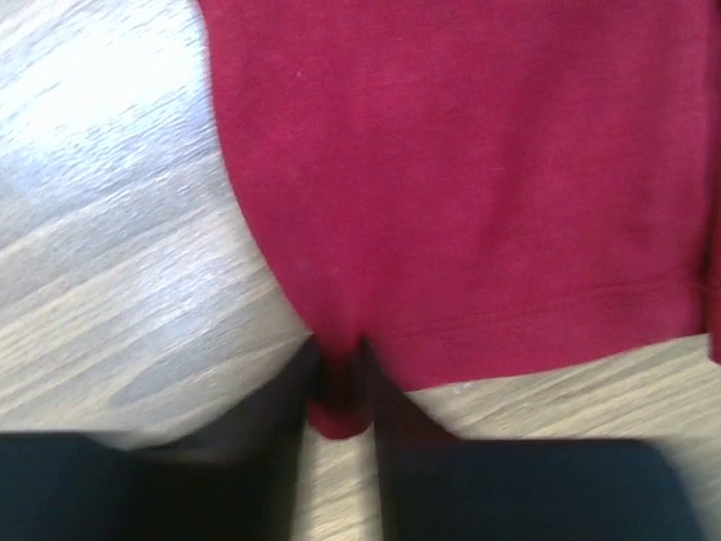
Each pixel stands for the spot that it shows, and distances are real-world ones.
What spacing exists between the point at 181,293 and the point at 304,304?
0.04 m

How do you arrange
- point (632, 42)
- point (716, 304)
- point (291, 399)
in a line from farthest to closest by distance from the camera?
point (716, 304) > point (632, 42) > point (291, 399)

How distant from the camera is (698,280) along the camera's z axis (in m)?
0.14

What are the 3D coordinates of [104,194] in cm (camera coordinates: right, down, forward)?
(-6.6, -1.9, 13.0)

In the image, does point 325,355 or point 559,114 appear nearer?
point 559,114

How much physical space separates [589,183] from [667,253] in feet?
0.10

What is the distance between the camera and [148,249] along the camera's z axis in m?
0.14

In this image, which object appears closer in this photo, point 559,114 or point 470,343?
point 559,114

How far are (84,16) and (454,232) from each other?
10.1 cm

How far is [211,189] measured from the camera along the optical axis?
132 mm

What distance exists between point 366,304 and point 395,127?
0.159 feet

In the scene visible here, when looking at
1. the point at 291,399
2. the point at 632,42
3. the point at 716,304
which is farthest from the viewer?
the point at 716,304

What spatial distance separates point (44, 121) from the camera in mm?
122

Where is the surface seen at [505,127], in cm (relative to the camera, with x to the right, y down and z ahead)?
(3.5, -3.5, 12.5)

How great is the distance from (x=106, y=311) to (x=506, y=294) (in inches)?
4.47

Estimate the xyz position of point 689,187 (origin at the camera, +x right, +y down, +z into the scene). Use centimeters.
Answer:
(8.5, -2.2, 13.1)

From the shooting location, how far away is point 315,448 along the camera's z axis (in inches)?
6.67

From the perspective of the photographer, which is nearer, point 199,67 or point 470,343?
point 199,67

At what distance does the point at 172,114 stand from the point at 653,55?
0.377 feet

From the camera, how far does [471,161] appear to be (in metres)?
0.13

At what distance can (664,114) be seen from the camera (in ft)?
0.41

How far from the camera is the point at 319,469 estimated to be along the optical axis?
173mm

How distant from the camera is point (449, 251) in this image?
137 millimetres
